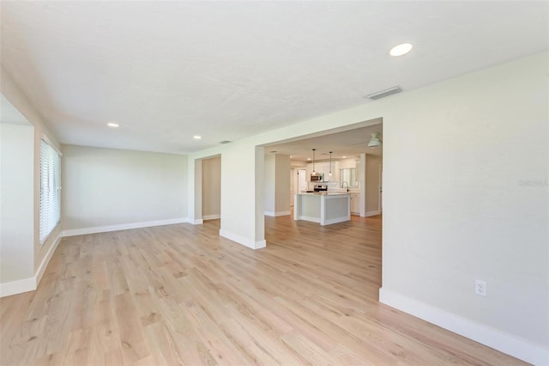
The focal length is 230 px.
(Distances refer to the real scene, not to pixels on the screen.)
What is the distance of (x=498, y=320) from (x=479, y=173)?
122 cm

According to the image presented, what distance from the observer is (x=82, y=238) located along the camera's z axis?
5566mm

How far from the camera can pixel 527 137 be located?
176 cm

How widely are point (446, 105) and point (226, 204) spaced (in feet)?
15.2

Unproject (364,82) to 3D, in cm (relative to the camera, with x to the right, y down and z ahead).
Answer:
(86, -96, 215)

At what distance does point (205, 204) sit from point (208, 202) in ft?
0.45

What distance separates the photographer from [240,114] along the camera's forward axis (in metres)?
3.22

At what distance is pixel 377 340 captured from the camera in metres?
1.98

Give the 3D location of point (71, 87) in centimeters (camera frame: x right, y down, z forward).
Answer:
(-204, -96, 228)

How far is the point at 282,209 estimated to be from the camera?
30.7ft

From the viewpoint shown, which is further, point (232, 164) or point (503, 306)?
point (232, 164)

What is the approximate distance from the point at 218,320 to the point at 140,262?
2399 millimetres

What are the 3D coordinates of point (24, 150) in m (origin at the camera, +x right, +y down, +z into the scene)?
(-3.21, -0.41, 2.91)

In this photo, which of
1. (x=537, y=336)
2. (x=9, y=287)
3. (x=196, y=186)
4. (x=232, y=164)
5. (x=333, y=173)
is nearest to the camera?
(x=537, y=336)

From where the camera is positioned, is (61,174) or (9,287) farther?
(61,174)

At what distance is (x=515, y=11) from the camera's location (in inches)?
50.2

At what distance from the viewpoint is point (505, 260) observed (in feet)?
6.07

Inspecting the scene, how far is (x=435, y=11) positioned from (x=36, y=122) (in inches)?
176

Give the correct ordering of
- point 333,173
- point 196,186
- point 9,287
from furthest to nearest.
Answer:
1. point 333,173
2. point 196,186
3. point 9,287

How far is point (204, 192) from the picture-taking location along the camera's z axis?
8086 mm

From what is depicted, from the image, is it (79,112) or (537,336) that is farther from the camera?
(79,112)

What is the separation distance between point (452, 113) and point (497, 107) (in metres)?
0.30

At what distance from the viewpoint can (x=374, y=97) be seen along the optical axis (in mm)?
2496
